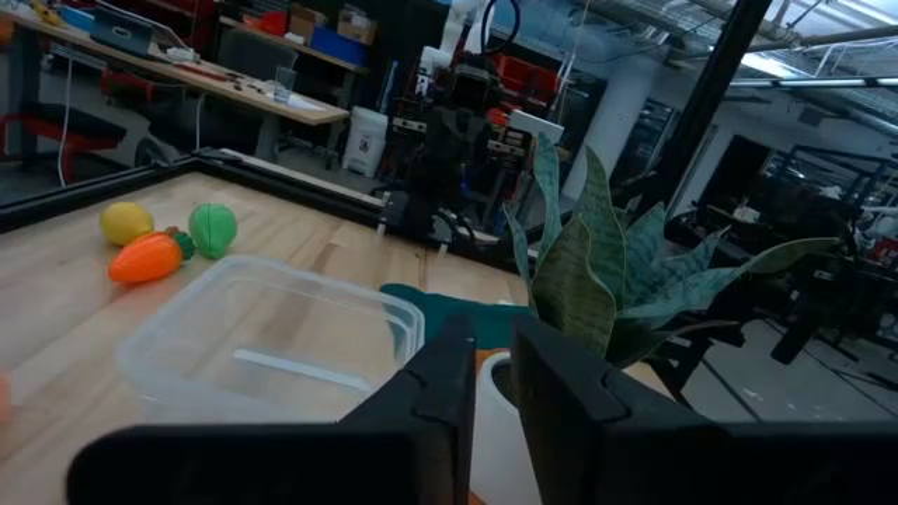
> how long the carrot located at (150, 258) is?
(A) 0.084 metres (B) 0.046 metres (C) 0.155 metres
(A)
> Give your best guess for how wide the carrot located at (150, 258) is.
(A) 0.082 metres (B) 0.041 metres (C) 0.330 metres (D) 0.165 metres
(B)
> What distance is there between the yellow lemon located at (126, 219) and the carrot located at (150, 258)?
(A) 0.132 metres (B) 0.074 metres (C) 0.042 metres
(B)
